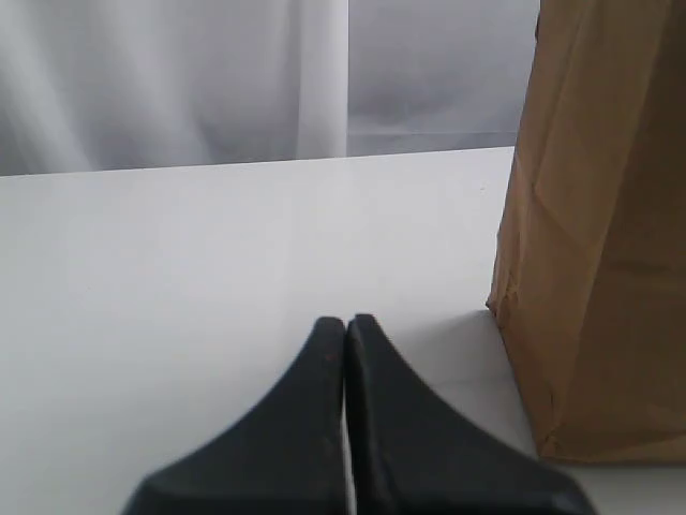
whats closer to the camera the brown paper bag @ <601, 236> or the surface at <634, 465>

the brown paper bag @ <601, 236>

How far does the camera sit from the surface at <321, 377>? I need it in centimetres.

Close to 8.8 centimetres.

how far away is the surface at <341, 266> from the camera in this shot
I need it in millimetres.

The camera is 459 millimetres from the surface at <341, 266>.

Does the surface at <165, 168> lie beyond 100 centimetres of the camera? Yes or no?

No

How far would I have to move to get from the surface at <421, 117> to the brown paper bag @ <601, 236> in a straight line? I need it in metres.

I get 0.519 metres.

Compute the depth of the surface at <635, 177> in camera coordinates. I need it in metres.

The surface at <635, 177> sits about 0.213 metres away.

